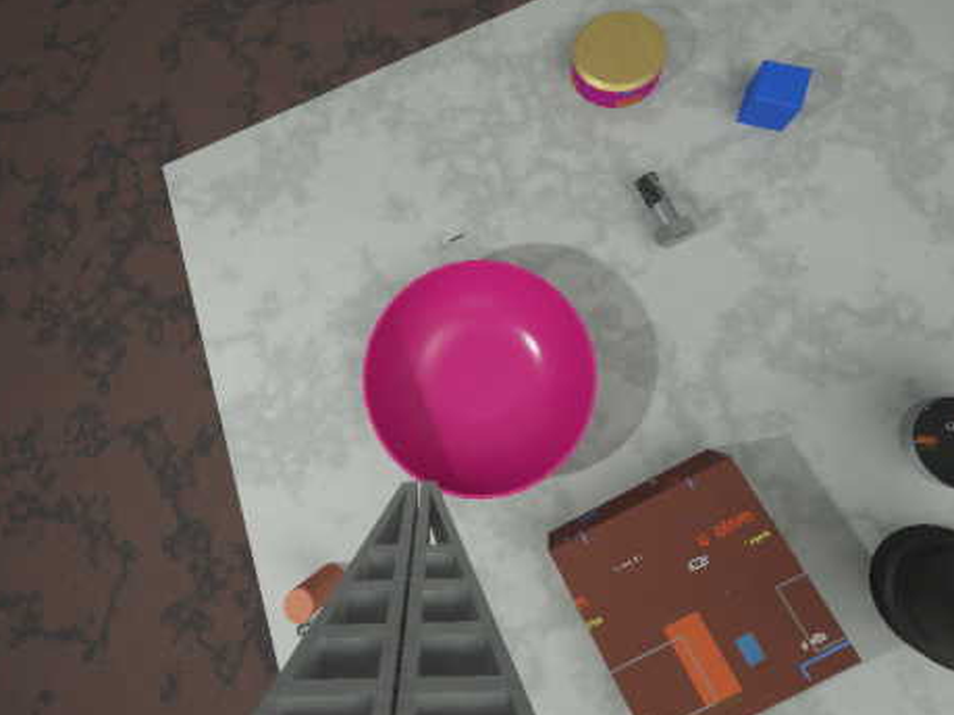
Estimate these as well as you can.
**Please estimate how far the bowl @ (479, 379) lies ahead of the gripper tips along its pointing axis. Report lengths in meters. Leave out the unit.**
0.276

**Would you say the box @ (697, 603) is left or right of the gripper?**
right

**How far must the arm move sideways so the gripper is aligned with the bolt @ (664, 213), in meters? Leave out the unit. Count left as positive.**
-0.192

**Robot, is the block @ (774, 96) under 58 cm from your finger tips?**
Yep.

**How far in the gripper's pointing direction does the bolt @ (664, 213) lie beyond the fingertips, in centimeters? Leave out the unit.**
29.3

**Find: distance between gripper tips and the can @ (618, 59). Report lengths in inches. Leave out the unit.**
17.1

